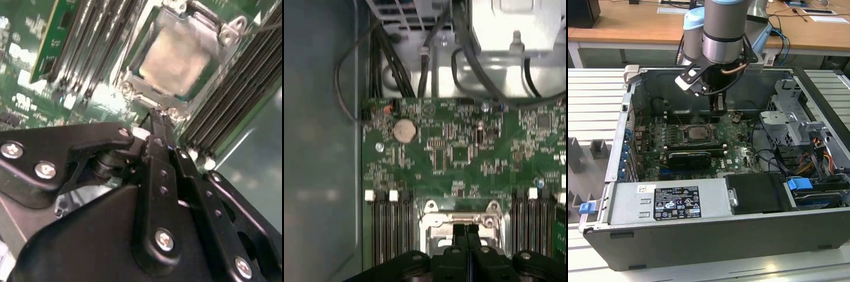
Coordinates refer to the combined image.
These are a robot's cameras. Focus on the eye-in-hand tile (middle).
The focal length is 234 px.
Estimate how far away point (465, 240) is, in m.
0.130
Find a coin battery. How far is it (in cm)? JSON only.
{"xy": [404, 131], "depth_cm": 20.3}
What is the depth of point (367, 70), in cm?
22.1
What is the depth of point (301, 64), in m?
0.133
